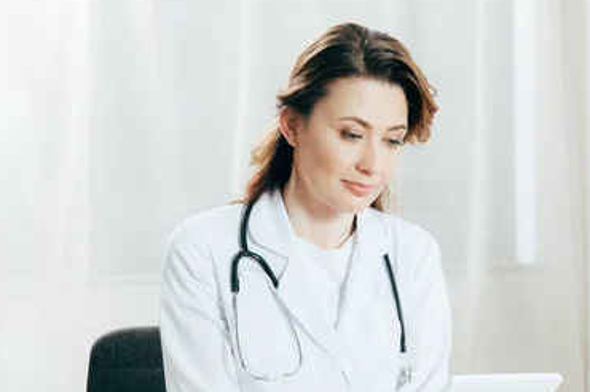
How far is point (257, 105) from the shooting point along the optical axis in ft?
10.3

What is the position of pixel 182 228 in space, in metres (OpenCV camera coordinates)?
(-0.20, 0.06, 2.07)

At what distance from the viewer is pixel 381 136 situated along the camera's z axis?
81.1 inches

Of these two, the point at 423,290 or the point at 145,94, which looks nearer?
the point at 423,290

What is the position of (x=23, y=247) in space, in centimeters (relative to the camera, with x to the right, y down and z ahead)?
(-70, 13, 308)

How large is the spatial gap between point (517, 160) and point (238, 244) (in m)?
1.31

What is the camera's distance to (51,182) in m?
3.08

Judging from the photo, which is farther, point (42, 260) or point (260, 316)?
point (42, 260)

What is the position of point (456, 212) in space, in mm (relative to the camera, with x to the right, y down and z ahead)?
(437, 45, 3149)

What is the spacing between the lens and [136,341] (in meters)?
2.37

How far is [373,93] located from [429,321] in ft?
1.45

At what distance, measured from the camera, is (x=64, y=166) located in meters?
3.09

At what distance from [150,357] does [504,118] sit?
50.5 inches

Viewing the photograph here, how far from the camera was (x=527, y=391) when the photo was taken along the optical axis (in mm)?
1635

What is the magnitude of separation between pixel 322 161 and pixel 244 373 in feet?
1.29

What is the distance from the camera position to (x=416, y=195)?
124 inches

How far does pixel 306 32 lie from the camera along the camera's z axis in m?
3.15

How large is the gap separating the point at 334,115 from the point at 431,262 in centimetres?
38

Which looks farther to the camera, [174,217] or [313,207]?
[174,217]

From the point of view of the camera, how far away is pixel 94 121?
310cm

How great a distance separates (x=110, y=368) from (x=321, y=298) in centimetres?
49
